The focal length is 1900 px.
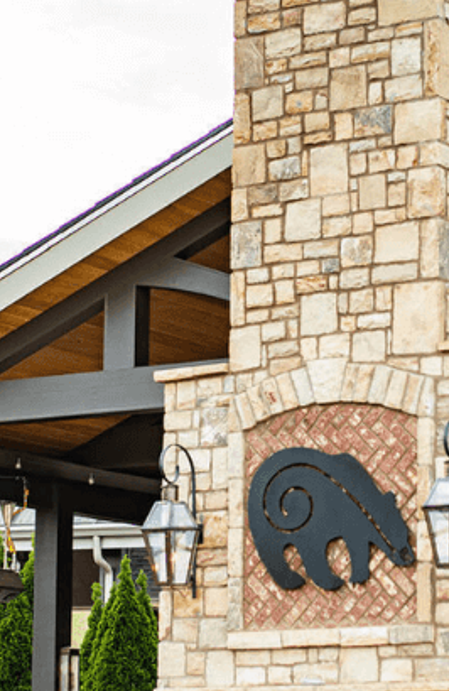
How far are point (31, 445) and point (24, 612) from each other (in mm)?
3437

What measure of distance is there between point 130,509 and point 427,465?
231 inches

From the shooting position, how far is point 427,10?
1092cm

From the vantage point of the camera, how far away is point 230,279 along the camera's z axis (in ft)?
38.6

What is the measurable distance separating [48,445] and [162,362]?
3.59 ft

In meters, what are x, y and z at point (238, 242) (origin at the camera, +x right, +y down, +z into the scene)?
(0.09, -0.63, 11.54)

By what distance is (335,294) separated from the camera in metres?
11.1

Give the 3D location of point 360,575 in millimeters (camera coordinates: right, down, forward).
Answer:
(762, 1286, 10660)

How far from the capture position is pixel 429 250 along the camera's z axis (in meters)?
10.8

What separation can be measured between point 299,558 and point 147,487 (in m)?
5.09

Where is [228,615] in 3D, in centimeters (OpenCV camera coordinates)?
(3, 158, 1114)

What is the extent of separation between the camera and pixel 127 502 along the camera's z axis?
16011mm

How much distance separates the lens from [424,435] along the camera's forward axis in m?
10.6

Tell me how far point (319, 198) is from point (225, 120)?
3.81 ft

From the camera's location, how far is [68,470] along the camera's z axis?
14982mm

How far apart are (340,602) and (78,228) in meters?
3.04

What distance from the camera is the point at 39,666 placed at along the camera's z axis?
48.3 feet

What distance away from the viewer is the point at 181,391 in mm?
11649
